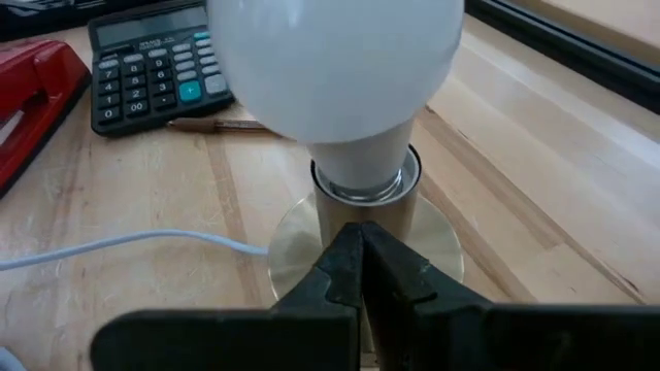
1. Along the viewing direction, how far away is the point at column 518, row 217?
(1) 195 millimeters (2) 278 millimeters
(1)
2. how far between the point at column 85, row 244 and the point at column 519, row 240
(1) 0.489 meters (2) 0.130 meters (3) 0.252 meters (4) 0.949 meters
(3)
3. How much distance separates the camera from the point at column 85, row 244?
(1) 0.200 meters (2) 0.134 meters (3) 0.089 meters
(1)
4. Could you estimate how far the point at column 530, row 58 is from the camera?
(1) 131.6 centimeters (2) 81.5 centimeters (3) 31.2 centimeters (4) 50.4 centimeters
(3)
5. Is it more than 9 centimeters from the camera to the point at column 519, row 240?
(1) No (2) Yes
(2)
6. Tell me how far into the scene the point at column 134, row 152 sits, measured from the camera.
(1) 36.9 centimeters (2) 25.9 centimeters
(2)
